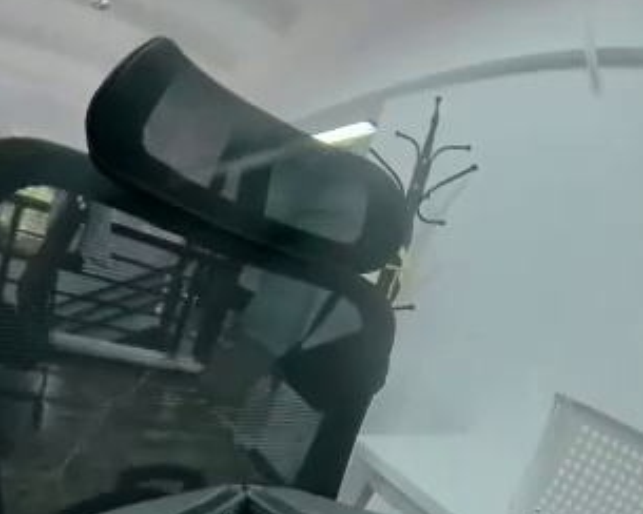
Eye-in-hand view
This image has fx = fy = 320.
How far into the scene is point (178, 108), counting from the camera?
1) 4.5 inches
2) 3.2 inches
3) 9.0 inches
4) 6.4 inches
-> 3
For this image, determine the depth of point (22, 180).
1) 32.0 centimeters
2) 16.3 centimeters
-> 2
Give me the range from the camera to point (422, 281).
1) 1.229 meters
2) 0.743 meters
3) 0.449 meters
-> 1
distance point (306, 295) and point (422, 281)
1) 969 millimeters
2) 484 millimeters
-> 1
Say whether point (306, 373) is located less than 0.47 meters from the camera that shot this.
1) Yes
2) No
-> 1
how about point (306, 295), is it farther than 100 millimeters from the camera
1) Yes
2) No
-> 1
